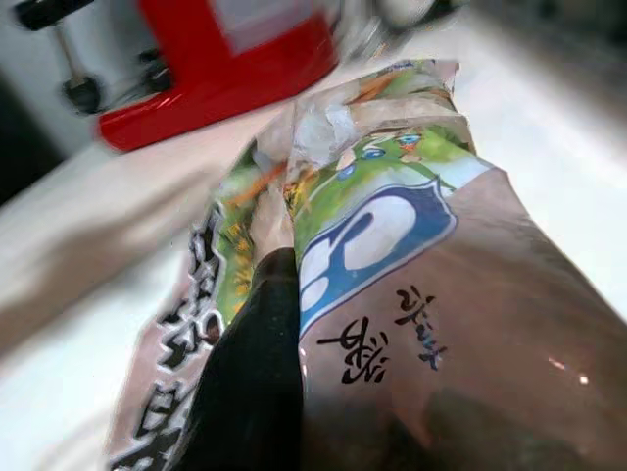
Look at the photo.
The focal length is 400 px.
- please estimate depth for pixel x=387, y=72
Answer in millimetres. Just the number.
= 126
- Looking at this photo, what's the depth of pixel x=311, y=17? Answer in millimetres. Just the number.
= 380
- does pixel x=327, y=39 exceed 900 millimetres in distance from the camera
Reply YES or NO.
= NO
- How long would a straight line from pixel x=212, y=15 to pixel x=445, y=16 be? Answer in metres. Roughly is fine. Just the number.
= 0.24
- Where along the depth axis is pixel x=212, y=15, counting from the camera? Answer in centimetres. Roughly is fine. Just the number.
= 32
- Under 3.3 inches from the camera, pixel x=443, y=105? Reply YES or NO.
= NO
